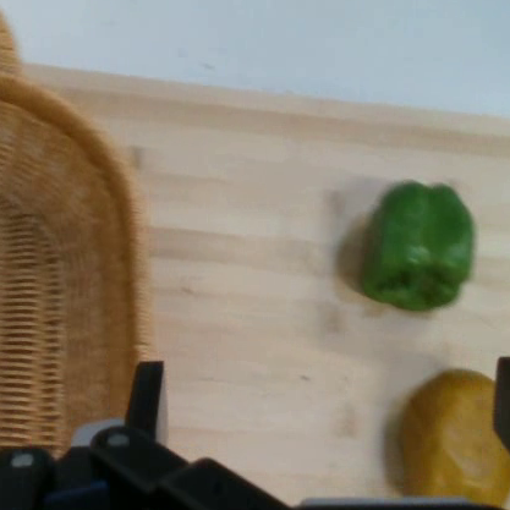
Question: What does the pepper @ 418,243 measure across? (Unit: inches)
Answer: 2.6

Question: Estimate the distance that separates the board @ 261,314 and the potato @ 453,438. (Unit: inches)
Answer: 5.7

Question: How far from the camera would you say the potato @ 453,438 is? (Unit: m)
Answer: 0.428

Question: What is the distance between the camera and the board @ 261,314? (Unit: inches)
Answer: 20.0

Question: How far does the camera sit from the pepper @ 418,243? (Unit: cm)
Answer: 47.7

